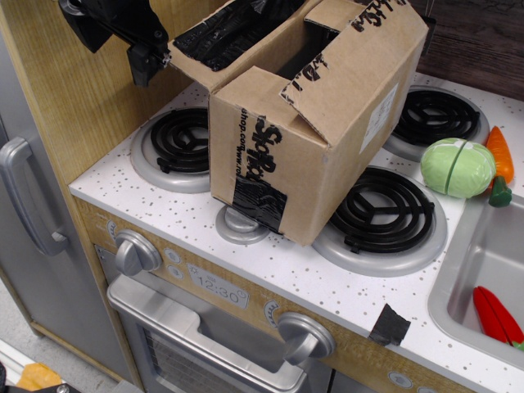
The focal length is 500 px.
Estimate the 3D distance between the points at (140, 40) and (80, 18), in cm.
5.9
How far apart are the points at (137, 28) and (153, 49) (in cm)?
2.0
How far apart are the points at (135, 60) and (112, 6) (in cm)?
4.1
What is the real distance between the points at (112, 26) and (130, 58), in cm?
2.7
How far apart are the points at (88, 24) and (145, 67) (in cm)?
6.6
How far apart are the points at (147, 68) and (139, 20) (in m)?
0.04
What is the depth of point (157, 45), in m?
0.34
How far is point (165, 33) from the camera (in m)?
0.34
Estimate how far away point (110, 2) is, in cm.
32.8
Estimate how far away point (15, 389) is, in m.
0.26
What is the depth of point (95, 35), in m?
0.40
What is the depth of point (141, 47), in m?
0.35
